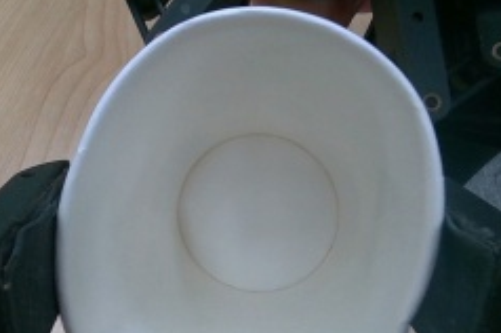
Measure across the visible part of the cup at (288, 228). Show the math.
Physical size ≈ 6.7 cm
Edges: (59, 228), (438, 228)
Apparent size = 438 - 59 = 379 px
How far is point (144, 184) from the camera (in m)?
0.098
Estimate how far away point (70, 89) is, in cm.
28.5
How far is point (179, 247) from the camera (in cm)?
10.9
